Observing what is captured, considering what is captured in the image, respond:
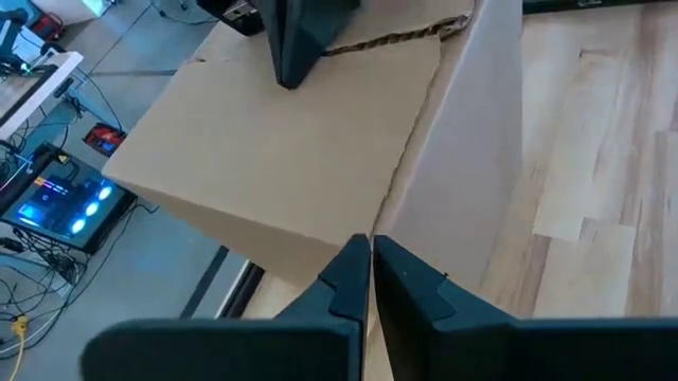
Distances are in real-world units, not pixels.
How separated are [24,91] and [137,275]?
1.154 m

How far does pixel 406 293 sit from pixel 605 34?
0.599 metres

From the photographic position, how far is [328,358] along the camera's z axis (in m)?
0.035

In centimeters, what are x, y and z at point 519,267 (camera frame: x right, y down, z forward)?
(19.6, 8.1, 37.5)

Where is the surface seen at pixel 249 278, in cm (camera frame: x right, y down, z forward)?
(-13.6, 12.5, 50.3)

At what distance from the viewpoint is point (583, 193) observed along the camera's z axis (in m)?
0.383

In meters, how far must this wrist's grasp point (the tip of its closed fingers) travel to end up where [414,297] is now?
0.043

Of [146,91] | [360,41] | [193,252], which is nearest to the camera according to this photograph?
[360,41]

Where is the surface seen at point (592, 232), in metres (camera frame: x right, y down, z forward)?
(0.266, 0.041, 0.360)

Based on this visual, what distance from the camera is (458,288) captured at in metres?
0.070

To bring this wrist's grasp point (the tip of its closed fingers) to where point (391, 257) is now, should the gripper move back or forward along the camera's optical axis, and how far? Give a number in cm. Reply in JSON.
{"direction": "back", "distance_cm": 2.3}

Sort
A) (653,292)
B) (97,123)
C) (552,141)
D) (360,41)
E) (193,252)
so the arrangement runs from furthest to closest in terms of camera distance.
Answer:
(97,123) > (193,252) > (552,141) > (653,292) > (360,41)

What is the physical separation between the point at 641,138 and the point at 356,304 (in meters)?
0.474

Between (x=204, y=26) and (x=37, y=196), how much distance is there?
6.688 feet

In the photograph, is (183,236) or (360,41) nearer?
(360,41)

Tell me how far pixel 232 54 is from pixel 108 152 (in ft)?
7.188

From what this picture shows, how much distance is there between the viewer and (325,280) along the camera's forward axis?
0.073m

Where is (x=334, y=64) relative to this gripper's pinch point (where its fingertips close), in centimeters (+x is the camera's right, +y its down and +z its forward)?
(-1.5, -9.9, 10.0)

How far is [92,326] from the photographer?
1.831 metres

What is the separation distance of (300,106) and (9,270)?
308.9 cm

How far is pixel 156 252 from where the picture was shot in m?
1.948

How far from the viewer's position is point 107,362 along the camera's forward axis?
0.035 metres

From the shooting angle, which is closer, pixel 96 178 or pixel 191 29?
pixel 96 178

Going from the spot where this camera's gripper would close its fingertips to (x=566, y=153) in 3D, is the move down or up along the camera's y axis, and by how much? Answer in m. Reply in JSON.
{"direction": "up", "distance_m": 0.068}

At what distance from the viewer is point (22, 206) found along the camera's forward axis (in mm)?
1940

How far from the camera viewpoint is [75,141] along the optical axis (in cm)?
218.4
